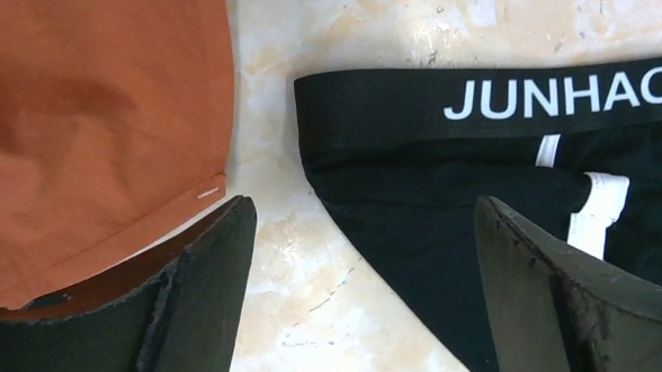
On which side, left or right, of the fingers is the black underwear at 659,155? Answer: right
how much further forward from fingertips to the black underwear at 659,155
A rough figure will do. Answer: about 0.07 meters
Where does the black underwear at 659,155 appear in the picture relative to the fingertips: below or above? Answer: above
